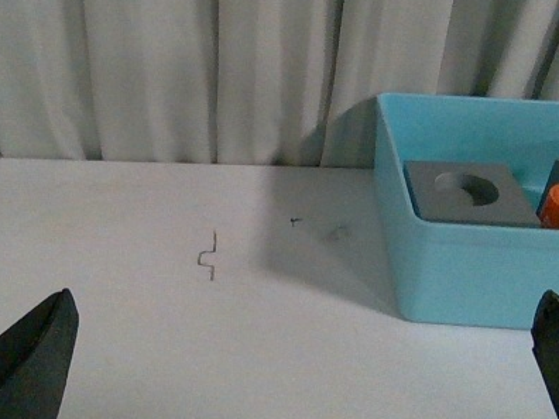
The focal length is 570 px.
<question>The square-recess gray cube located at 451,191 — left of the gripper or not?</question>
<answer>no</answer>
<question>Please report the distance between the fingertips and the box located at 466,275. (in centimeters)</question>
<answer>I estimate 35.5 centimeters.</answer>
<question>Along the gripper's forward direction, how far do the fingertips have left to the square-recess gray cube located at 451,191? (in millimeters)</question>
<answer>328 millimeters or so.</answer>
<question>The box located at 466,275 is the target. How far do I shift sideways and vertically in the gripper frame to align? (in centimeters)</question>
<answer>The in-plane displacement from the gripper axis to the box located at 466,275 amounts to 15.7 centimeters to the right and 20.1 centimeters down.</answer>
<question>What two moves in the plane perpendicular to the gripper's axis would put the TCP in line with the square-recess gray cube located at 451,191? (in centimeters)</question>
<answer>You'd move 16.8 centimeters to the right and 17.7 centimeters down.</answer>
